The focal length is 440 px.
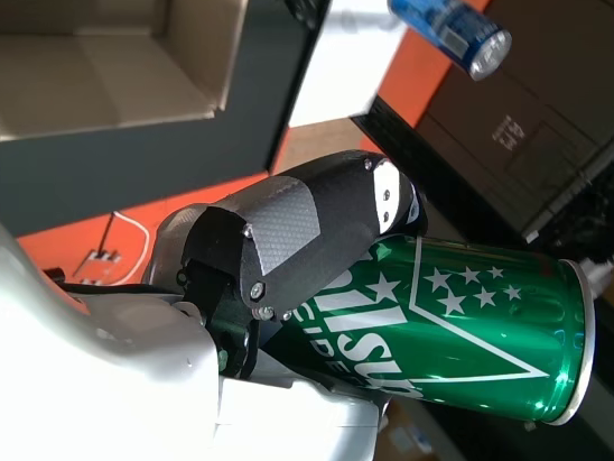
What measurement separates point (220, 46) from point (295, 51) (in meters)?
0.170

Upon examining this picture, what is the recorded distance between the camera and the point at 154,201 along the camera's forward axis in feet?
1.574

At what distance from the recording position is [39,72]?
0.878ft

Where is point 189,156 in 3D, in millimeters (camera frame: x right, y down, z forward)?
(-121, -77, 462)

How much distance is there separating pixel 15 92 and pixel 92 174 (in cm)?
15.6

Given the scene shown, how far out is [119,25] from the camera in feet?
1.026

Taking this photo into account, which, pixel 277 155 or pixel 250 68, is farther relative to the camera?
pixel 277 155

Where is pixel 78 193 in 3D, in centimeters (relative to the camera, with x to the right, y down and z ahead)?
(-20.8, -3.4, 40.9)

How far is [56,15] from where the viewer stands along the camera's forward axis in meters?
0.286

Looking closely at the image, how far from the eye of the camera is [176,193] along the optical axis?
0.492 m

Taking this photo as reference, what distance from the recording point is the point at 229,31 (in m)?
0.276

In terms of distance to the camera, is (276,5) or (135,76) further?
(276,5)

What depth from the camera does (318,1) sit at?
0.416 meters

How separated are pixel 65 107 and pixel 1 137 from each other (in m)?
0.039

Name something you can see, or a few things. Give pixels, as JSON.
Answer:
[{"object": "blue can", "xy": [450, 22]}, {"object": "green can", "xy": [468, 332]}]

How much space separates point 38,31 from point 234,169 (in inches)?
10.23

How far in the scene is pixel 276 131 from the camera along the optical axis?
1.715ft
